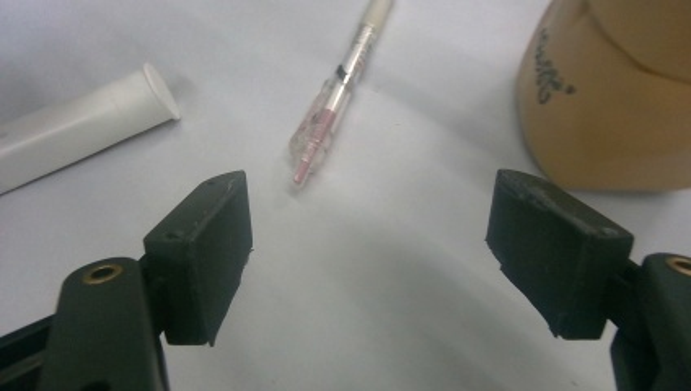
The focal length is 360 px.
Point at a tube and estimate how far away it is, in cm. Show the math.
Pixel: (80, 126)
Edge pixels: (69, 103), (90, 154)
Size in the image = sqrt((90 - 69)^2 + (154 - 103)^2) = 55 px
True size: about 2.2 cm
Distance = focal length * true size / size in the image = 360 * 2.2 / 55 = 14.4 cm
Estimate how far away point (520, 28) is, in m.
0.185
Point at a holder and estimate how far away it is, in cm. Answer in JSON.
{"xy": [611, 105], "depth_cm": 10.2}
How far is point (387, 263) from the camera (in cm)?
13.0
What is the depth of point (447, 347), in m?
0.115
